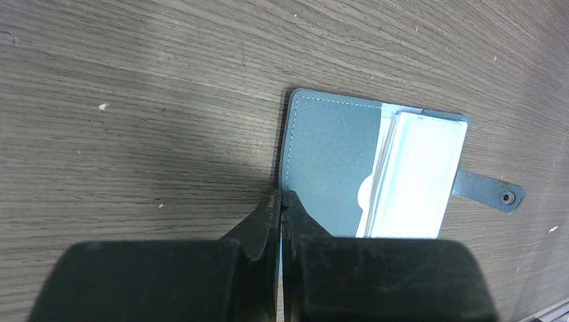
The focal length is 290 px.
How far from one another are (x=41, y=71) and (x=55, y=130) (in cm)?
2.0

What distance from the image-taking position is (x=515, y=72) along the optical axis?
9.44 inches

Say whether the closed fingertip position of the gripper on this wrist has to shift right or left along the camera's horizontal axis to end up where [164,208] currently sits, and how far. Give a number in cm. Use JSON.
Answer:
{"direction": "left", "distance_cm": 5.0}

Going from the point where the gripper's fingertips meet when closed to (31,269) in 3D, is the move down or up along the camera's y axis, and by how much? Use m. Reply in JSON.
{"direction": "down", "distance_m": 0.022}

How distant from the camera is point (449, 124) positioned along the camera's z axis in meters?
0.206

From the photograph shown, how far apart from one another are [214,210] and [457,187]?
19.2cm

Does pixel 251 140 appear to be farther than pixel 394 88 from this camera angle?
No

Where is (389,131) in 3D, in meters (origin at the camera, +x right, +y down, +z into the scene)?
(0.065, -0.019, 0.179)

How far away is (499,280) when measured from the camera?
35.5cm

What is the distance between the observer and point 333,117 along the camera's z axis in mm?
155

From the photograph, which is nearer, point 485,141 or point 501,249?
point 485,141

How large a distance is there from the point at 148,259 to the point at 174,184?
9.7 cm

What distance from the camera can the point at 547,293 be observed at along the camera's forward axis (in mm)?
479

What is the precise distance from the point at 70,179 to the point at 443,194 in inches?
9.33

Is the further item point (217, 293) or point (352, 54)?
point (352, 54)

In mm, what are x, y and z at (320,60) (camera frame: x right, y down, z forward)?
(18, -51, 144)

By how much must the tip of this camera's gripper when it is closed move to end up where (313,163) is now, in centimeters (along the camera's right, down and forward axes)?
(1.8, -1.8, 0.8)

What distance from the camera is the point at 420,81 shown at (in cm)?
18.5

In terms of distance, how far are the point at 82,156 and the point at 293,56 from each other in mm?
97

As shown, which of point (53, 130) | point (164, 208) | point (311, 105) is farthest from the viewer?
point (311, 105)

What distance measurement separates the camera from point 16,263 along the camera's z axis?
0.104 meters

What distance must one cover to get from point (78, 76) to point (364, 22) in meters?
0.132

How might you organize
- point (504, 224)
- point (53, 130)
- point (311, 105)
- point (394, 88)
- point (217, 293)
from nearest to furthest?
point (217, 293) → point (53, 130) → point (311, 105) → point (394, 88) → point (504, 224)

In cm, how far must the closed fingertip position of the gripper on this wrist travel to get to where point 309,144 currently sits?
3.2

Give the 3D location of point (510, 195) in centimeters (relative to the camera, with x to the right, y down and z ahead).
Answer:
(15.2, 2.2, 19.3)

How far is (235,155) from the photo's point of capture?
0.445 ft

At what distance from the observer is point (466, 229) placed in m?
0.272
